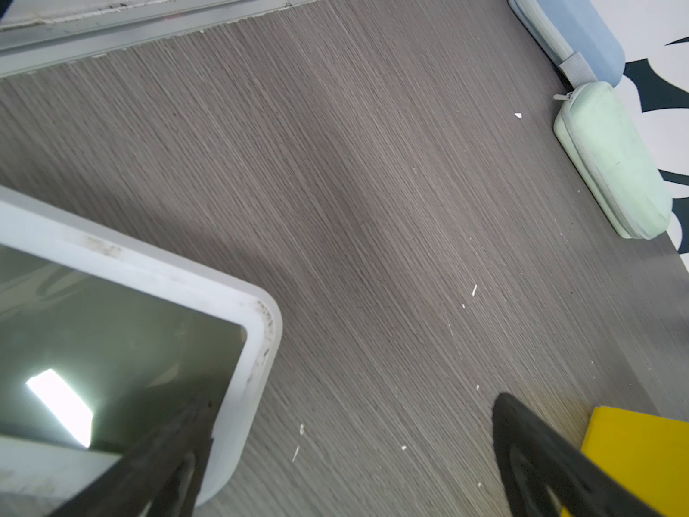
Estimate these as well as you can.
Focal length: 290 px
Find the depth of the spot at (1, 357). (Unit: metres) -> It's about 0.084m away.
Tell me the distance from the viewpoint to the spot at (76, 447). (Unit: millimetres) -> Depth: 88mm.
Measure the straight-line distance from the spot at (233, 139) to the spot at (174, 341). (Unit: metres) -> About 0.114m, straight-line.
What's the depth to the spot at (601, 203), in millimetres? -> Somewhere near 343mm.
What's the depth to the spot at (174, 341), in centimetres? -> I'd estimate 10.1cm.
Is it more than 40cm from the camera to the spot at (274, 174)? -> no
